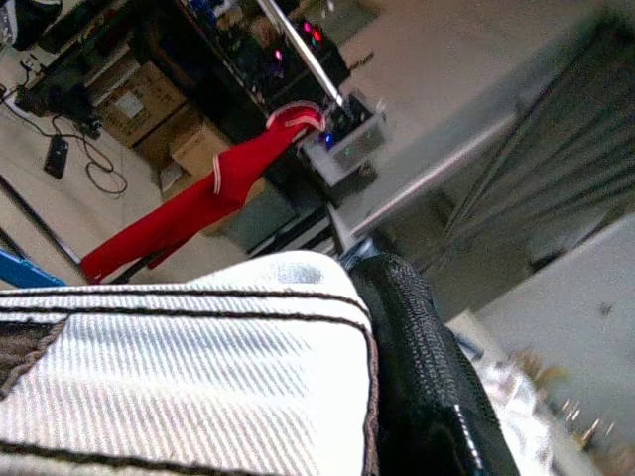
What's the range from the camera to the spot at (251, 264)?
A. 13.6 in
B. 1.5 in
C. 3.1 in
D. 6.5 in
C.
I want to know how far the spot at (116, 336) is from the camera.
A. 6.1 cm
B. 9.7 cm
A.
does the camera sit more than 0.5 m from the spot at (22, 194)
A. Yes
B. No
A.
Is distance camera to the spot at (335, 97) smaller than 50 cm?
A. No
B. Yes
A.
